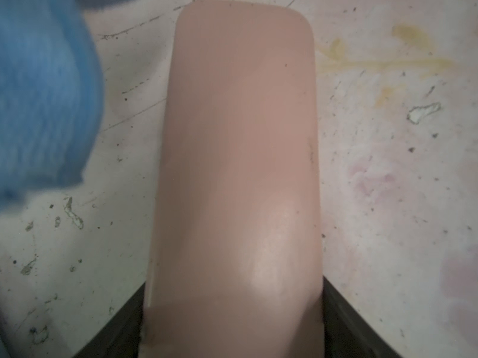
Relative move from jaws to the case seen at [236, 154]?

Right by 0.1 cm, then up by 5.8 cm, then forward by 1.4 cm

